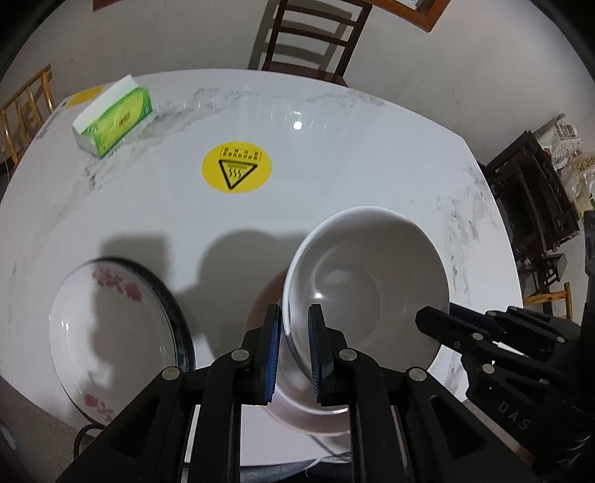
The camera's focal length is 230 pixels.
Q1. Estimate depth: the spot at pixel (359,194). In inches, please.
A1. 12.7 inches

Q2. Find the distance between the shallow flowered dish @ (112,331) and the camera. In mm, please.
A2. 176 millimetres

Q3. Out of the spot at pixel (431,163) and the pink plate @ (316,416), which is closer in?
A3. The pink plate @ (316,416)

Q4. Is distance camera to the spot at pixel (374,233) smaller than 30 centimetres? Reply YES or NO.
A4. YES

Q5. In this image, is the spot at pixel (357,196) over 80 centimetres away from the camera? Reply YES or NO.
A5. NO

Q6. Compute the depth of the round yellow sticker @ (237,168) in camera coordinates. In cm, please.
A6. 29.0 centimetres

